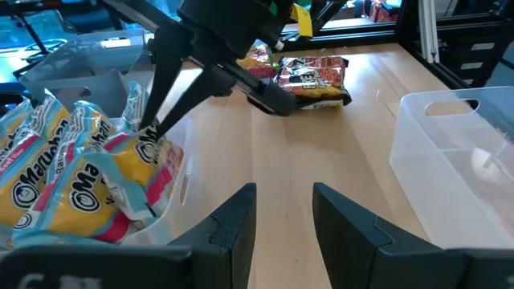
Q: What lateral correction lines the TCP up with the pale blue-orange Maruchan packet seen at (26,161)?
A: left 18.8 centimeters
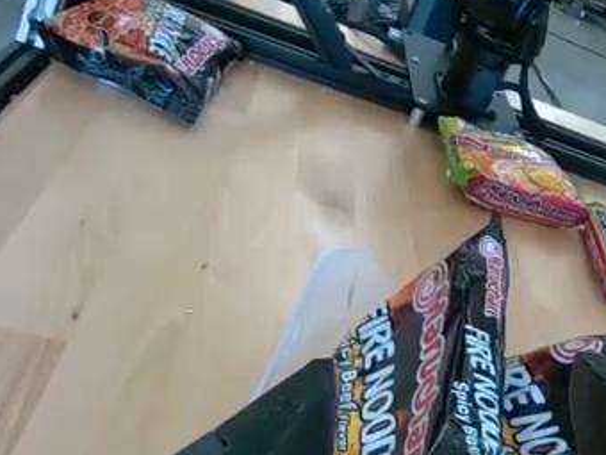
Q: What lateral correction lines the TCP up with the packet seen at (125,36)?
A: left 20.3 centimeters
